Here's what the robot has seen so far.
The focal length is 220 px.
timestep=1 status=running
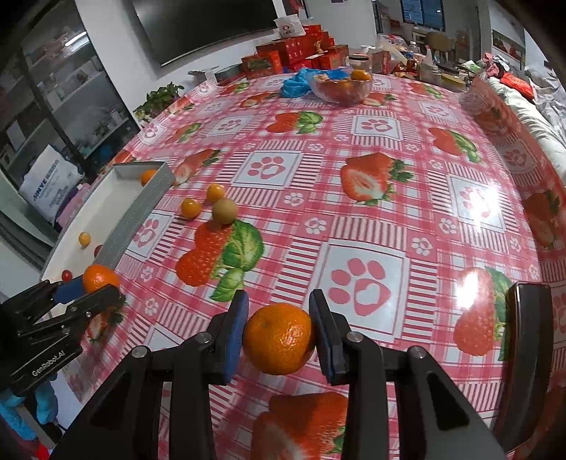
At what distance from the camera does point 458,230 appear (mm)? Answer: 152
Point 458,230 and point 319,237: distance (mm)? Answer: 140
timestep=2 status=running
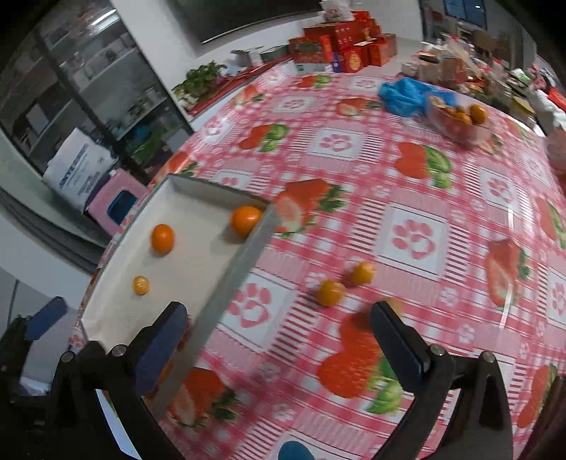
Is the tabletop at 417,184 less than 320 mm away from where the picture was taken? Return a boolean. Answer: True
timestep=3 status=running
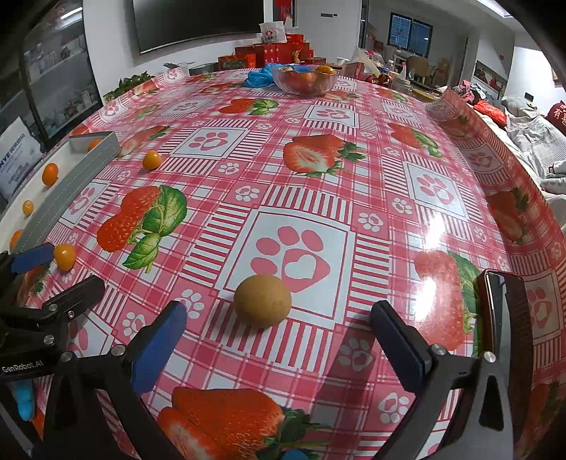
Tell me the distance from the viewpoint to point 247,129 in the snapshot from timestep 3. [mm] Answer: 237
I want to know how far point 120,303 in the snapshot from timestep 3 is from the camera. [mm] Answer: 113
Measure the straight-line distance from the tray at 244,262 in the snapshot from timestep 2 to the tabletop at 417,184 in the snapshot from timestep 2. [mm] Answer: 217
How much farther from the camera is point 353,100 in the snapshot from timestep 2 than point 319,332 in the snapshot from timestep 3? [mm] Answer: 233
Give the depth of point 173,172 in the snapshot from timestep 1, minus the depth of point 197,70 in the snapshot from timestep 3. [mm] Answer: -1158
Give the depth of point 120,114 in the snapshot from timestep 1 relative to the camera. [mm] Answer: 1012
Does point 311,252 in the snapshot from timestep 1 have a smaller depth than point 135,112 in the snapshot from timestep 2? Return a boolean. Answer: True
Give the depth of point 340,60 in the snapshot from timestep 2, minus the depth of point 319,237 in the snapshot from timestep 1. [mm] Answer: 1221
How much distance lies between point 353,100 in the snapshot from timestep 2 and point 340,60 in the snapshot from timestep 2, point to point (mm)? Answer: 1801
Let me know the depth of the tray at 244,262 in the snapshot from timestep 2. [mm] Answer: 206
